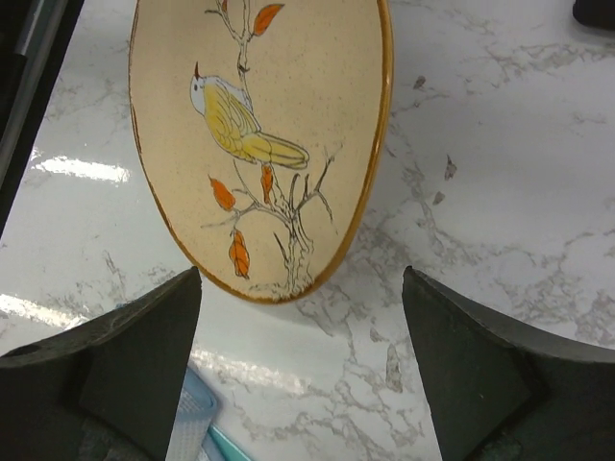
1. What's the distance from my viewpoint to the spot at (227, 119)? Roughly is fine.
The camera is 20 cm from the spot at (227, 119).
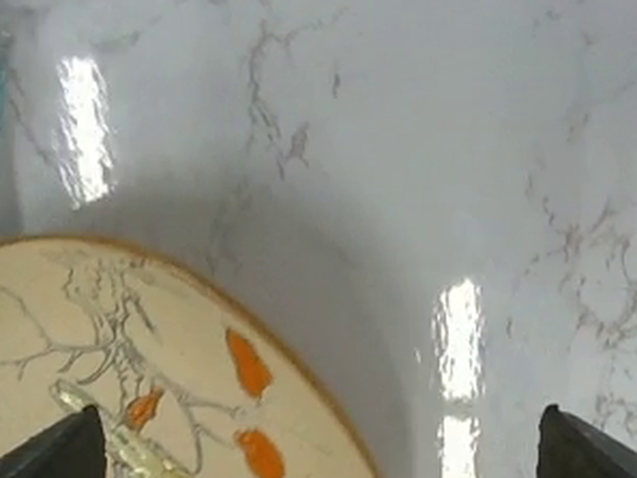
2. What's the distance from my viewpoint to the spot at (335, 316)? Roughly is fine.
The camera is 29 cm from the spot at (335, 316).
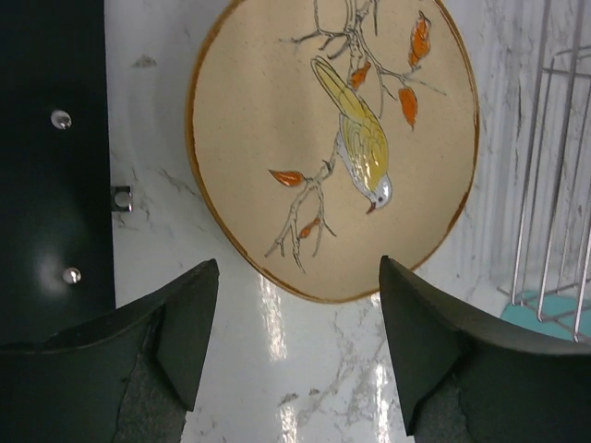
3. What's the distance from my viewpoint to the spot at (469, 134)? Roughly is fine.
The camera is 26 cm from the spot at (469, 134).
